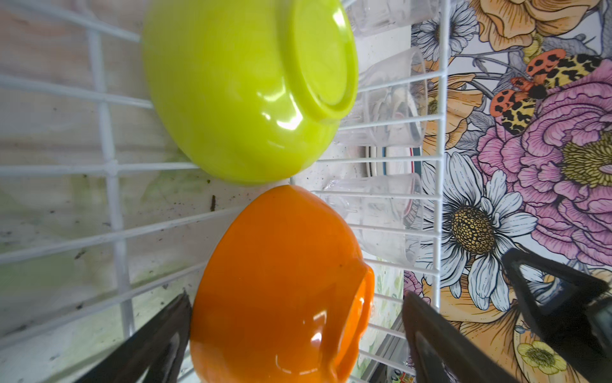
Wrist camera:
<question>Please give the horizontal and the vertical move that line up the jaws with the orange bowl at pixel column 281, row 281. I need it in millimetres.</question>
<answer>6 mm to the left, 17 mm up</answer>
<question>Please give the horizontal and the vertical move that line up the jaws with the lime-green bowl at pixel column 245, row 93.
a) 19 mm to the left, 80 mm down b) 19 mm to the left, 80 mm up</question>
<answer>b)</answer>
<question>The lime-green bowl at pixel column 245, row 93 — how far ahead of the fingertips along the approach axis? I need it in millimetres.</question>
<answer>25 mm</answer>
